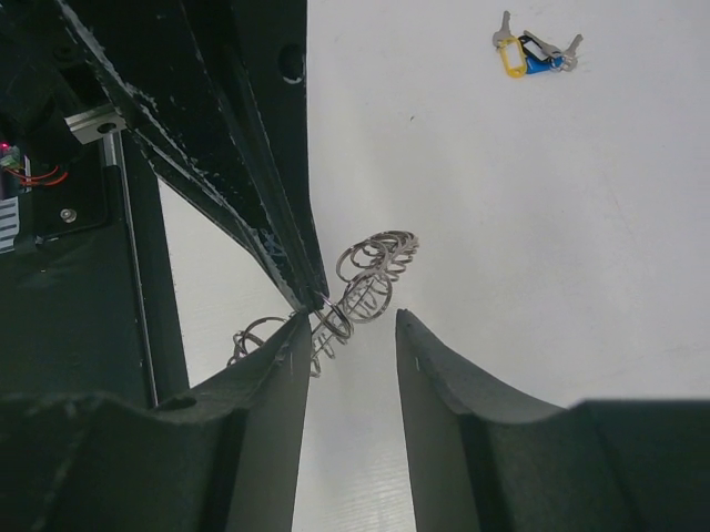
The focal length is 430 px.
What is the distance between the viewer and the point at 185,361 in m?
0.39

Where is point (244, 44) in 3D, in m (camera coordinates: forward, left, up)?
(0.098, 0.026, 0.052)

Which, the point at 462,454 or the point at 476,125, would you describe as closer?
the point at 462,454

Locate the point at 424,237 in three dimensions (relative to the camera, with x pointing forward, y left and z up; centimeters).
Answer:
(42.2, -6.6, 3.3)

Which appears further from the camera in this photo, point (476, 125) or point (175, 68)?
point (476, 125)

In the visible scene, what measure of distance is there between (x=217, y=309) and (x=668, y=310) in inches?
16.72

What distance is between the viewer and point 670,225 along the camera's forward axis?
1.409 feet

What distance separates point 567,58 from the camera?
18.69 inches

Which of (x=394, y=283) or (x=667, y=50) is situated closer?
(x=394, y=283)

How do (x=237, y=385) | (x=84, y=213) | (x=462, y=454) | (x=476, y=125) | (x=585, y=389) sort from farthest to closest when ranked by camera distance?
(x=476, y=125), (x=84, y=213), (x=585, y=389), (x=237, y=385), (x=462, y=454)

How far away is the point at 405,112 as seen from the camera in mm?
459

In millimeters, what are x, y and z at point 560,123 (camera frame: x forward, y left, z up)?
(458, -218, 158)

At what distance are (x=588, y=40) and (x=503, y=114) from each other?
0.475 ft

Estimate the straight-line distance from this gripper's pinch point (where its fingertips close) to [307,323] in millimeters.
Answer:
18

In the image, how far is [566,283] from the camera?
41.2 centimetres

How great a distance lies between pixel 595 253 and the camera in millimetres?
420

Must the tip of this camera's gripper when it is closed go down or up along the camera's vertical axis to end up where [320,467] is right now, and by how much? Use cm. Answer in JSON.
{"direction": "down", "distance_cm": 14.9}

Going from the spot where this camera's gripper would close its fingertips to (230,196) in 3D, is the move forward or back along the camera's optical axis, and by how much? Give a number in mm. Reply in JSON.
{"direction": "back", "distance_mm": 31}

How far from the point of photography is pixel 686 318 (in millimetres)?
405

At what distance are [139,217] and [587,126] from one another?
1.552 ft

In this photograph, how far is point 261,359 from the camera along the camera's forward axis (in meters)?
0.10

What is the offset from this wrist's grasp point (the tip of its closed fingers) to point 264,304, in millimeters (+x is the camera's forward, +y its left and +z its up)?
(254, 84, -13)

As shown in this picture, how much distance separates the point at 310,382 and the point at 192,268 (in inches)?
6.14

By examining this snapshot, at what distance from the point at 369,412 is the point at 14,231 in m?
0.38

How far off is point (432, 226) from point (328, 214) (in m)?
0.10

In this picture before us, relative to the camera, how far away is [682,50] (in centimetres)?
48.4

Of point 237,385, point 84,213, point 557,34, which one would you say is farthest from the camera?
point 557,34
